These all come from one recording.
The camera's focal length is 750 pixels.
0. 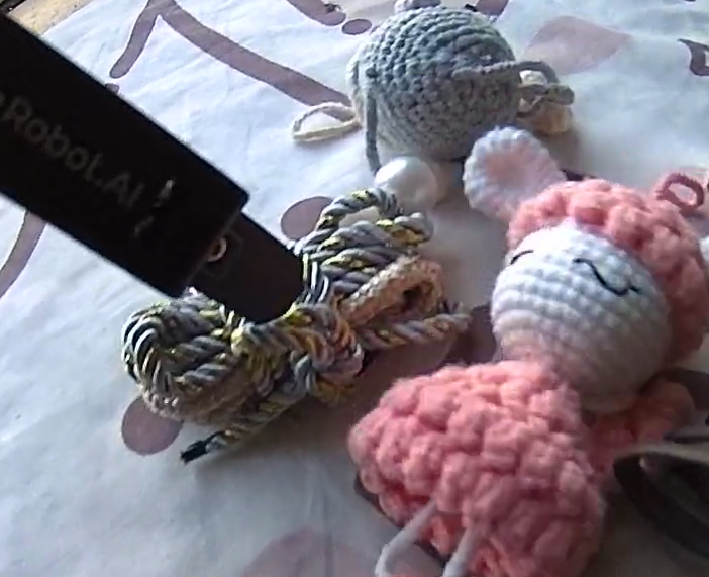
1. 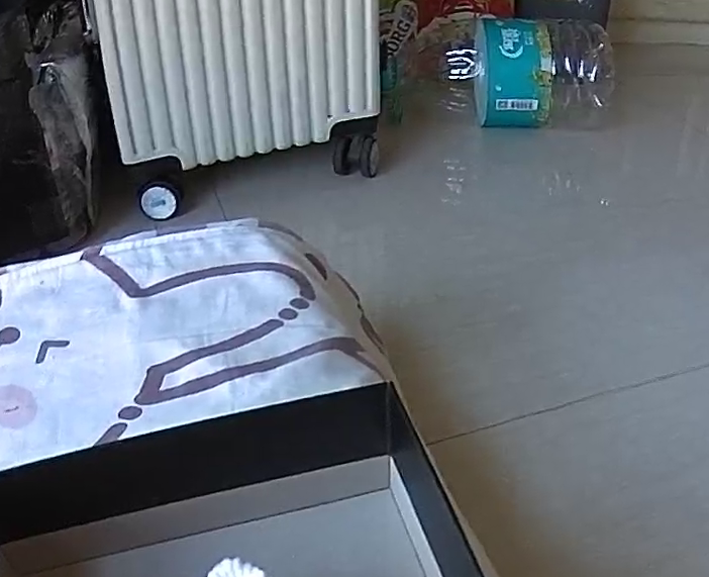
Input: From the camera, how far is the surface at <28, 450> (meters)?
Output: 0.396m
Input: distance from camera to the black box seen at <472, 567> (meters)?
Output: 0.244m
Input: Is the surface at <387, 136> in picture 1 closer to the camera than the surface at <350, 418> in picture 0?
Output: no
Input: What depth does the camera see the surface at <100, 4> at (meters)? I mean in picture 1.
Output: 0.815m
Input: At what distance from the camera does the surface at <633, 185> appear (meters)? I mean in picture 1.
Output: 0.999m
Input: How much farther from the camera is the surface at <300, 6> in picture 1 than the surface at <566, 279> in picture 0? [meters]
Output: 0.730m
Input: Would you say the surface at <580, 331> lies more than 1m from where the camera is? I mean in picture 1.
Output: no
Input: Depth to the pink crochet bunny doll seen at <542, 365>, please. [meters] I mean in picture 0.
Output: 0.159m
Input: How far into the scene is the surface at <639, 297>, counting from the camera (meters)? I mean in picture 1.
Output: 0.778m
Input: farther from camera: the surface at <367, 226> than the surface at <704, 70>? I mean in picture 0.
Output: no
